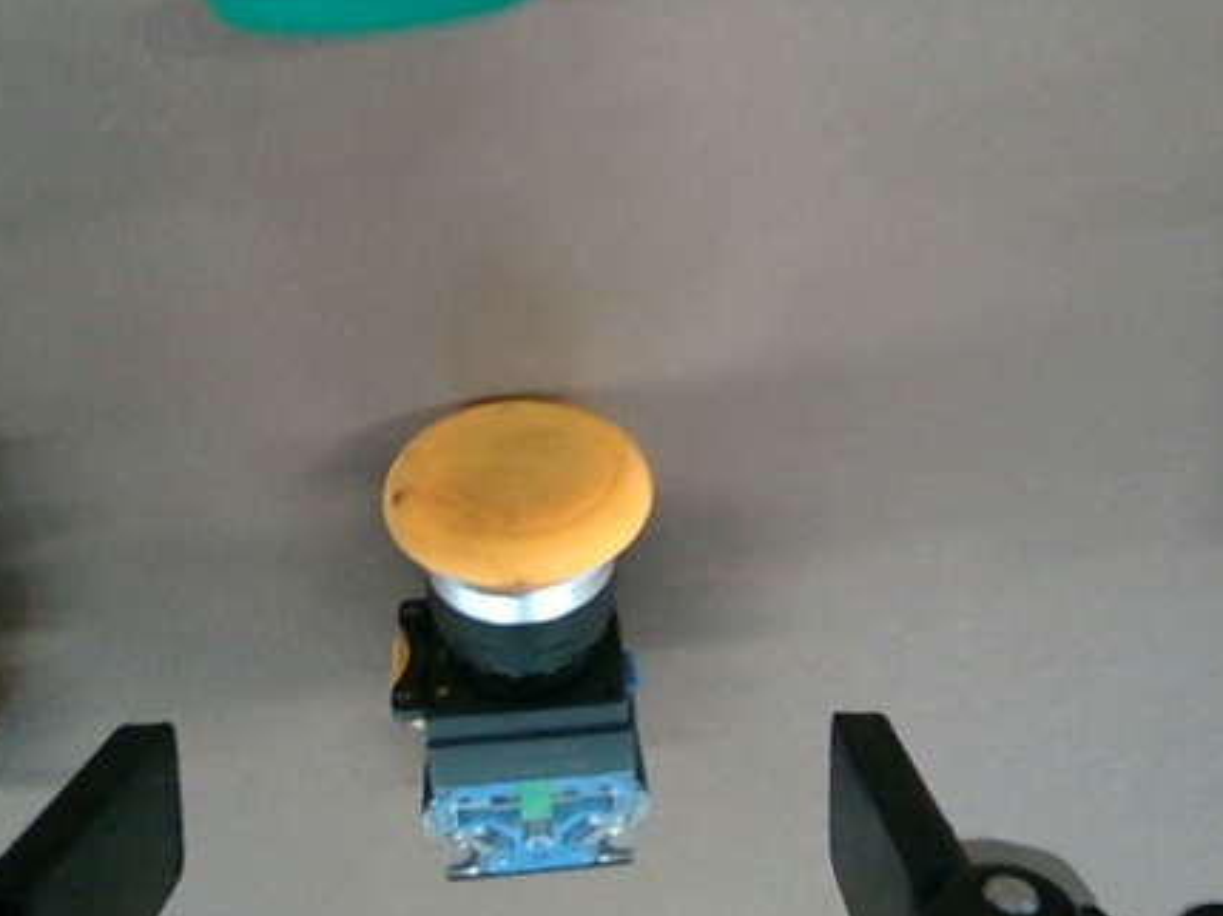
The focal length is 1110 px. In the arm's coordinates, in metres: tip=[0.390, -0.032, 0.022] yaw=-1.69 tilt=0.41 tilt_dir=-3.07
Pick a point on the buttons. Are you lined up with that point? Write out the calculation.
Buttons: at (516, 499)
Where the gripper would land: (509, 709)
Error right in the picture ≈ 0.003 m
Error up in the picture ≈ 0.037 m
Picture right, in the arm's axes = (cos(yaw), sin(yaw)) = (cos(-1.69), sin(-1.69)) = (-0.119, -0.993)
Picture up, in the arm's axes = (-sin(yaw), cos(yaw)) = (0.993, -0.119)
Move = error right * picture right + error up * picture up = 0.003 * (-0.119, -0.993) + 0.037 * (0.993, -0.119) = (0.036, -0.007) m
New position = tip + move = (0.390, -0.032) + (0.036, -0.007) = (0.426, -0.039) m
Length of the move = sqrt(0.036^2 + (-0.007)^2) = 0.037 m
Lined up (within 0.02 m)? 0.037 >= 0.02, so no
